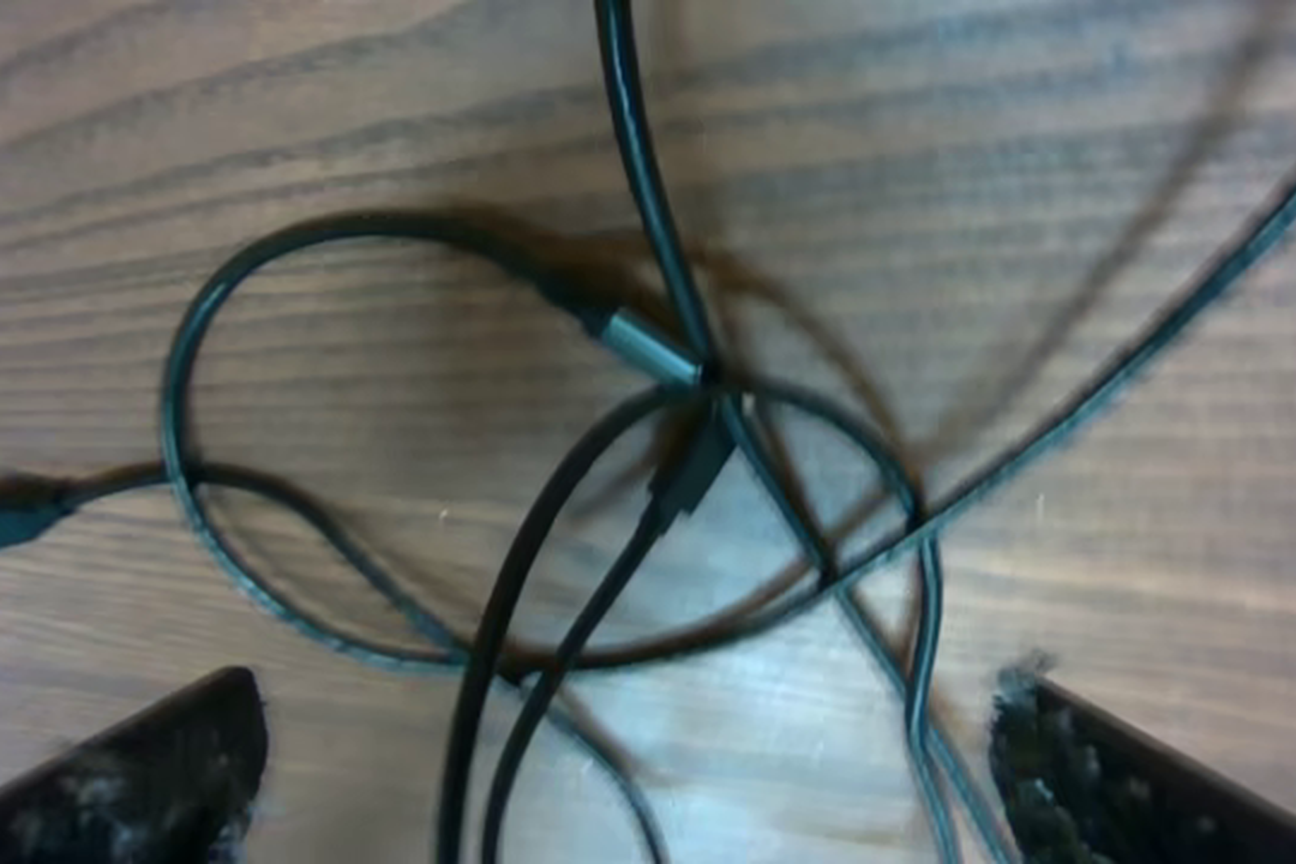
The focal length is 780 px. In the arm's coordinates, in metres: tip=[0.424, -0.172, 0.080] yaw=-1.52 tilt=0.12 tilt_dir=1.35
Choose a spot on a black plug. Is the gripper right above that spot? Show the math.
Black plug: pixel (3, 512)
Going straight down, the gripper lands at: (673, 447)
Offset right in the picture ~ -0.177 m
Offset up in the picture ~ -0.034 m
Picture right, in the arm's axes = (cos(yaw), sin(yaw)) = (cos(-1.52), sin(-1.52)) = (0.051, -0.999)
Picture up, in the arm's axes = (-sin(yaw), cos(yaw)) = (0.999, 0.051)
Move = offset right * picture right + offset up * picture up = -0.177 * (0.051, -0.999) + (-0.034) * (0.999, 0.051) = (-0.043, 0.175) m
Goal = tip + move = (0.424, -0.172) + (-0.043, 0.175) = (0.381, 0.003) m
Distance to move = sqrt((-0.043)**2 + 0.175**2) = 0.180 m
Lined up (within 0.02 m)? 0.180 >= 0.02, so no
